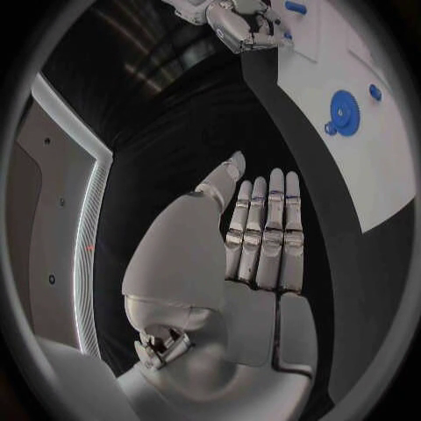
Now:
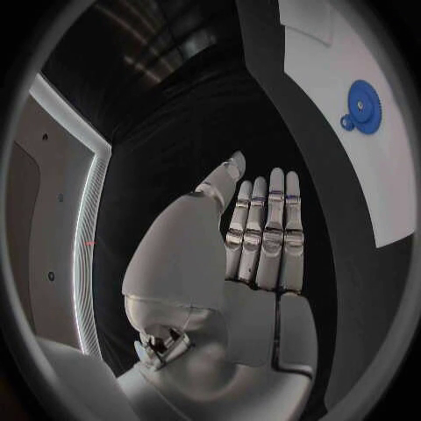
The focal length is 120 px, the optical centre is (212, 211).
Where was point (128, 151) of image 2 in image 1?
[129, 157]
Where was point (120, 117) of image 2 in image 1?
[122, 124]
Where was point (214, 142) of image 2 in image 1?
[213, 149]
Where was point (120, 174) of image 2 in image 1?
[121, 179]
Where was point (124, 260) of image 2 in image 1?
[125, 263]
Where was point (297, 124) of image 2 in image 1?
[289, 130]
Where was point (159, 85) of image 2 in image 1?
[159, 94]
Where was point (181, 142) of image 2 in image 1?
[182, 149]
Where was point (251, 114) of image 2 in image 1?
[248, 122]
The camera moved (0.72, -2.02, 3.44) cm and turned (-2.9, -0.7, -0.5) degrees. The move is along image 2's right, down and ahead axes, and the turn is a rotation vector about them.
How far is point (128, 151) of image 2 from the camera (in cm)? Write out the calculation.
Match in image 1: (129, 157)
Lens distortion: too large to triangulate
Depth: about 108.9 cm
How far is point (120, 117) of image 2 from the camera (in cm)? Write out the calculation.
Match in image 1: (122, 124)
Lens distortion: too large to triangulate
Depth: about 107.2 cm
